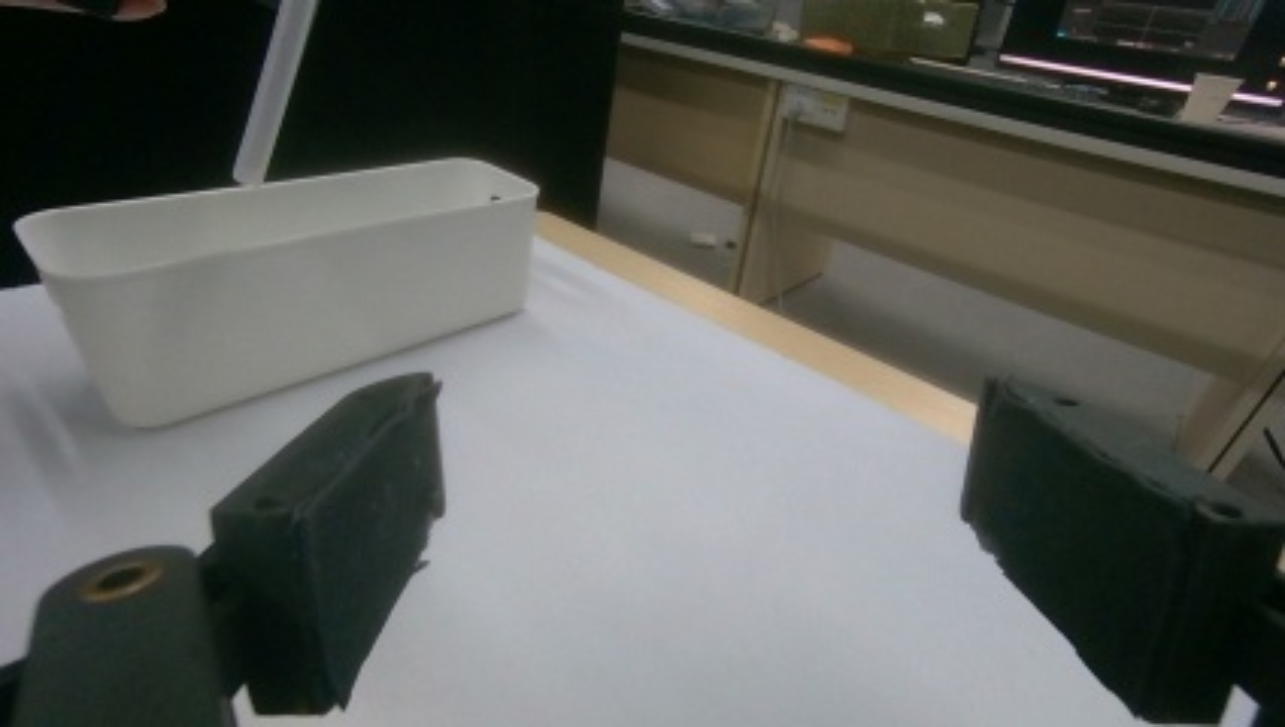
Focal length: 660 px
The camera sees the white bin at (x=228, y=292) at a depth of 33.6cm.
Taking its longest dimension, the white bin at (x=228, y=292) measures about 25.8cm.
